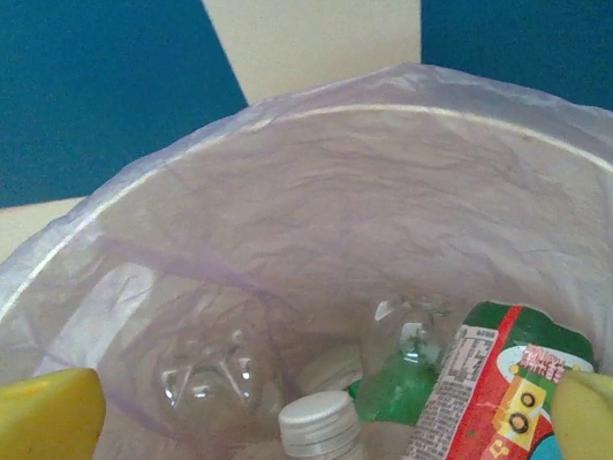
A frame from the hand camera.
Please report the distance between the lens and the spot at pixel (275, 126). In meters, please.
approx. 0.183 meters

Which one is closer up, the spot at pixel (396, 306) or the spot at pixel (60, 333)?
the spot at pixel (60, 333)

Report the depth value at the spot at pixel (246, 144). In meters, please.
approx. 0.187 meters

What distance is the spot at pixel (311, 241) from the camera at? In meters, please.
approx. 0.247 meters

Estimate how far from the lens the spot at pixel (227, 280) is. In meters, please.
approx. 0.234 meters

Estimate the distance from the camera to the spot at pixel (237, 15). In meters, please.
approx. 0.269 meters

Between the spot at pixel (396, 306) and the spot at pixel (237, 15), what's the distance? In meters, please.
approx. 0.196 meters

